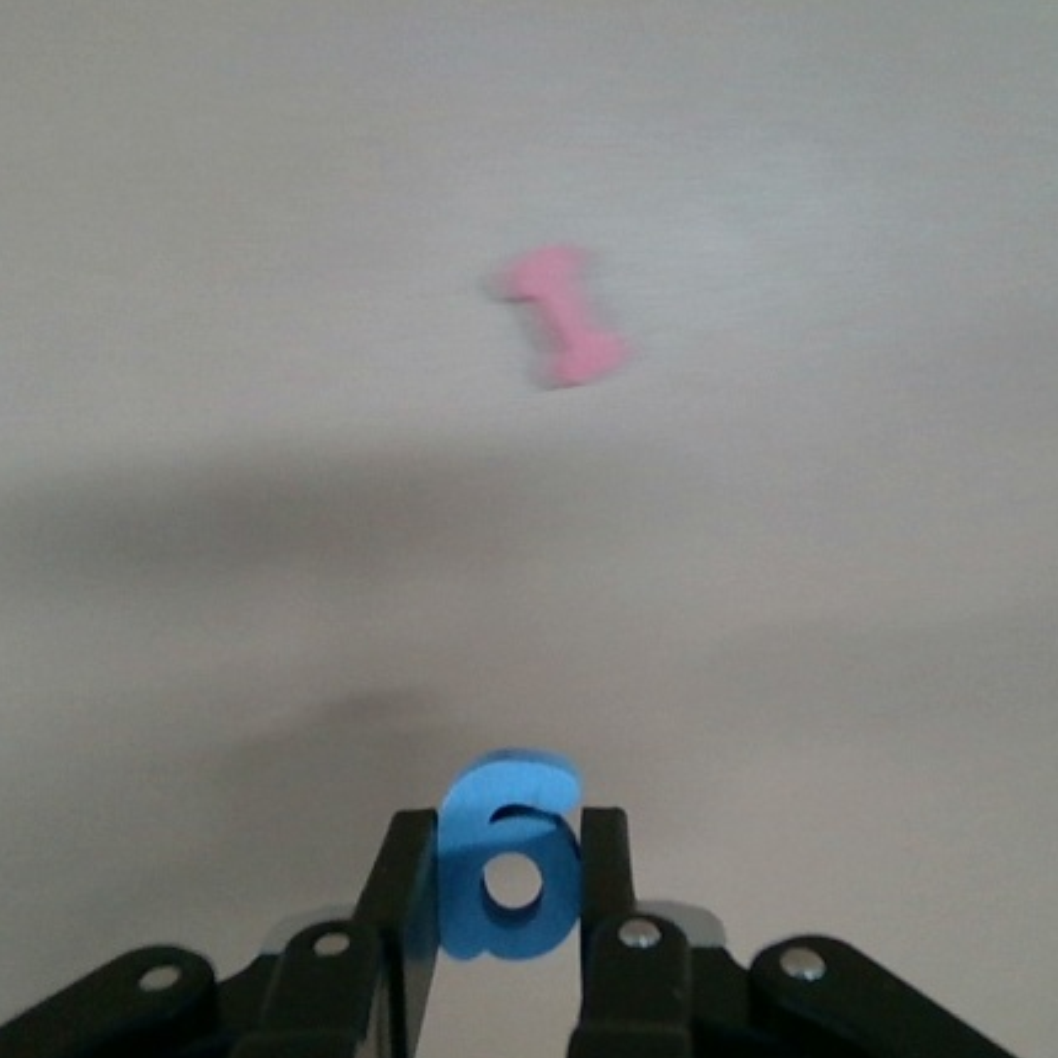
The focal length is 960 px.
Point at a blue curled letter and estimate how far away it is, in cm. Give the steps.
Position in the image: (508, 803)
Edge pixels: (509, 751), (509, 958)
Apparent size = 958 - 751 = 207 px
True size ≈ 3.2 cm
Depth = focal length × true size / apparent size = 960 × 3.2 / 207 = 14.8 cm
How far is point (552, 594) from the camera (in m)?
0.233
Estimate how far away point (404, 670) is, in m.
0.233
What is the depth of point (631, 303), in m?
0.225
